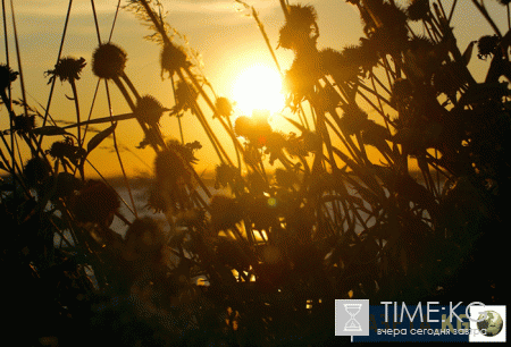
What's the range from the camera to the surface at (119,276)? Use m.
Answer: The surface at (119,276) sits about 0.379 m away.
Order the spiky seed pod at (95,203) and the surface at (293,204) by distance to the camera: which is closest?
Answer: I'd say the surface at (293,204).
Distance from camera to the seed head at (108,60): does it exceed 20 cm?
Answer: Yep
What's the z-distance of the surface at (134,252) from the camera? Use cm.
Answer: It's roughly 36.3 cm from the lens.
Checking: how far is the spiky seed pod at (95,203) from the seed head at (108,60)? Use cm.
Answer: ~10.3 cm
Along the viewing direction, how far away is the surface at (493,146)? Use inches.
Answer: The surface at (493,146) sits about 13.9 in away.
